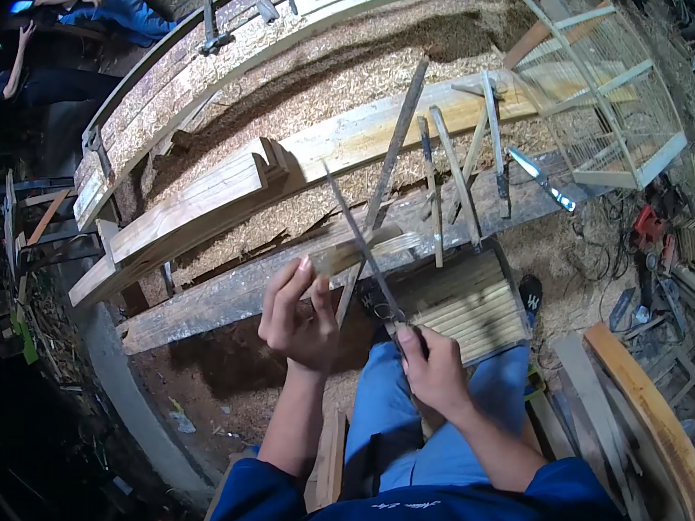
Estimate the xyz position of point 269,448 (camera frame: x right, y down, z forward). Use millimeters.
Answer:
(-116, 266, 335)

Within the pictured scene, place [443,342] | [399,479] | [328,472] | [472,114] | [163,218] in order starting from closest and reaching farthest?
1. [443,342]
2. [399,479]
3. [472,114]
4. [163,218]
5. [328,472]

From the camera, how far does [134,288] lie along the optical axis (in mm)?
982

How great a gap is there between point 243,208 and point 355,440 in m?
0.592

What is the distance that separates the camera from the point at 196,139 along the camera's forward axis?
3.188 ft

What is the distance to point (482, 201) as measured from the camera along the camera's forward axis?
1.708 ft

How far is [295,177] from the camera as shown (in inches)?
22.78

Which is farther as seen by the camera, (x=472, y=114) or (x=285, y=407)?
(x=472, y=114)

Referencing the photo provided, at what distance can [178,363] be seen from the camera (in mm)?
1591

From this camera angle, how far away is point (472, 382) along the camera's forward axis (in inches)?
26.56

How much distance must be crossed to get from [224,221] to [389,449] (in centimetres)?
63.5

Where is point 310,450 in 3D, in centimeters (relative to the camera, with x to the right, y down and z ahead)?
(-5.8, 27.1, 34.3)

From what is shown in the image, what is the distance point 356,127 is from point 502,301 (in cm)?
59.1

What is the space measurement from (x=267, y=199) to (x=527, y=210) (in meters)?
0.561

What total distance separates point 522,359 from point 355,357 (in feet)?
2.369

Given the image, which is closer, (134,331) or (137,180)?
(134,331)

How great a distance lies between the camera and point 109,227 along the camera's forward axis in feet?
2.979

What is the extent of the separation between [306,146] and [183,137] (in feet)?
2.637

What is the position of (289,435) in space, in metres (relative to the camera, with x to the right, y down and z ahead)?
(-0.082, 0.234, 0.330)

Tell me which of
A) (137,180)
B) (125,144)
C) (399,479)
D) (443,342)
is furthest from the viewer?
(137,180)

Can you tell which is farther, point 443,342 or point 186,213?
point 186,213

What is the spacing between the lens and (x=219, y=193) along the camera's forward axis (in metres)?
0.492

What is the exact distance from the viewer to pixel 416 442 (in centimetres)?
51.3
